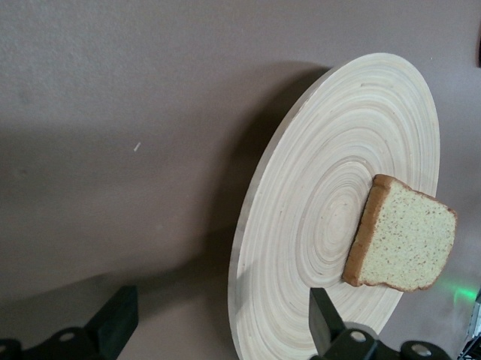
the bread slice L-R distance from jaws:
Right by 17.7cm.
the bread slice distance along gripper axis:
14.2cm.
